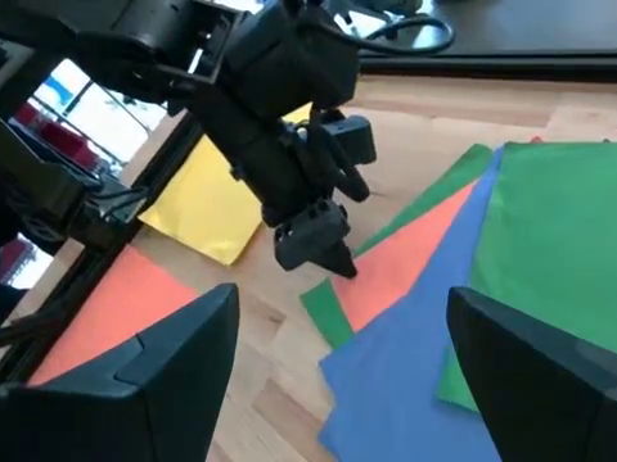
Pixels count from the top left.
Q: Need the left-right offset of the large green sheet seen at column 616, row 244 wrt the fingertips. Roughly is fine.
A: Probably 21 cm to the right.
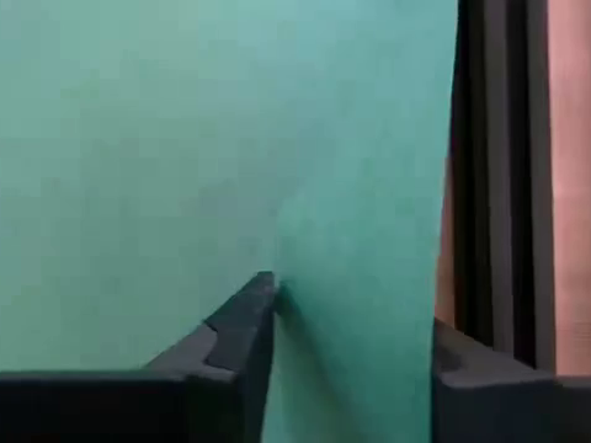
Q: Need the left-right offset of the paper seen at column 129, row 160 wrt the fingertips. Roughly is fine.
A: Probably 6 cm to the left.
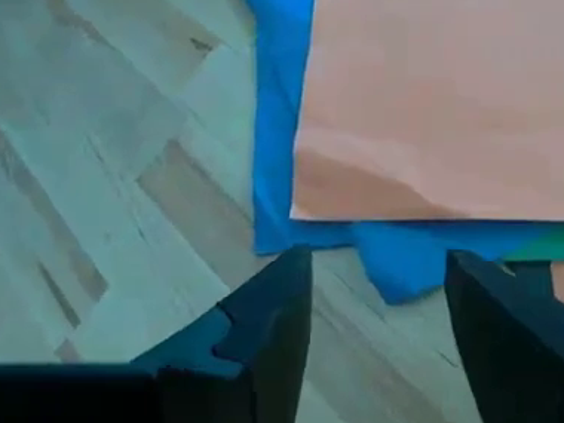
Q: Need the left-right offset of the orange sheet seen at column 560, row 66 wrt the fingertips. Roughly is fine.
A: Probably 8 cm to the right.
